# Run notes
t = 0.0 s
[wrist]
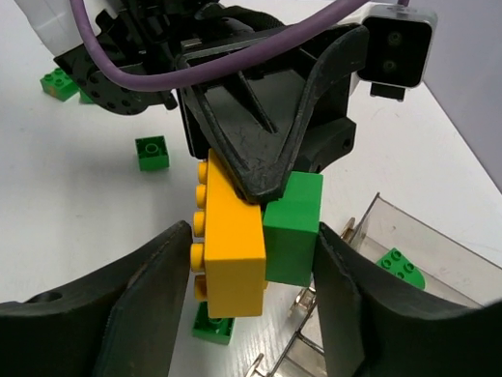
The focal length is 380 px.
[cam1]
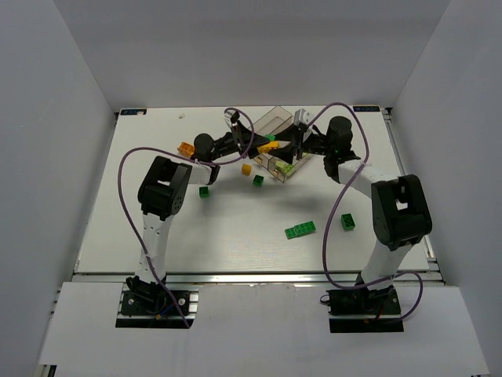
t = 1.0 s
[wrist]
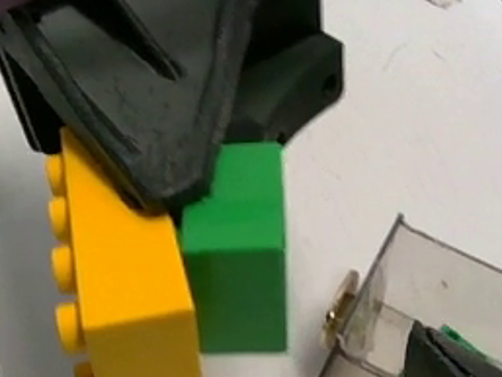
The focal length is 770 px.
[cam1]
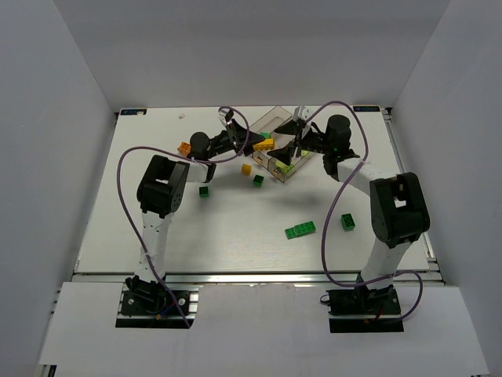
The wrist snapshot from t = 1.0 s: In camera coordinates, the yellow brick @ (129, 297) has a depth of 5.1 inches.
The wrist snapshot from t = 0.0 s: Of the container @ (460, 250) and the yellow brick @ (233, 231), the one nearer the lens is the yellow brick.
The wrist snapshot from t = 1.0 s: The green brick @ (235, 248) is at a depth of 5.5 inches.
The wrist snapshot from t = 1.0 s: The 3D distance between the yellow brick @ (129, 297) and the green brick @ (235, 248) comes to 0.8 inches.
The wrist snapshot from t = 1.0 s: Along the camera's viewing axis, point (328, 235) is 16.8 inches out.
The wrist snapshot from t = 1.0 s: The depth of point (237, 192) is 5.9 inches.
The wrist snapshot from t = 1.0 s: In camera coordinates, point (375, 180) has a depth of 18.0 inches.
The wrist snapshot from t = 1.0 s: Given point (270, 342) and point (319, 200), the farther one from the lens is point (319, 200).
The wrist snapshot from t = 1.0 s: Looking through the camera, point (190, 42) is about 6.8 inches away.
